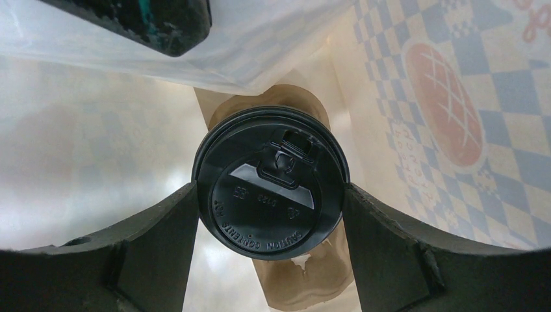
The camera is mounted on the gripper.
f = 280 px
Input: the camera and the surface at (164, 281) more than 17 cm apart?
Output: No.
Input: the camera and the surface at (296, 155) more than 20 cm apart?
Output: No.
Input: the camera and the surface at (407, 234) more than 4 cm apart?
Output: Yes.
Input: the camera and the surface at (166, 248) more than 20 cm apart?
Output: No.
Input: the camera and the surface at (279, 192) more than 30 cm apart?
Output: No.
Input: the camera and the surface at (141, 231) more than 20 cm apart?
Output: No.
